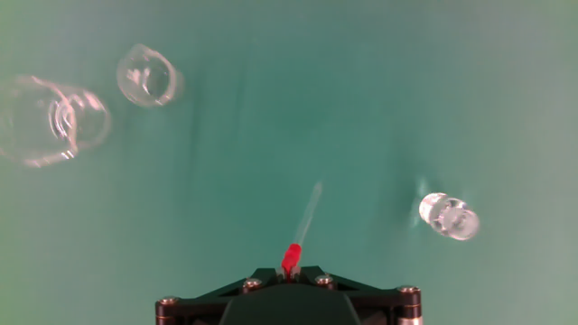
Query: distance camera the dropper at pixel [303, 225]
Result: Roughly 55.1 cm
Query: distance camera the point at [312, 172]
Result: Roughly 54.2 cm
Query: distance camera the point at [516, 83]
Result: Roughly 52.3 cm
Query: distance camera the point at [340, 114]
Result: Roughly 53.2 cm
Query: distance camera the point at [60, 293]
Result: Roughly 56.5 cm
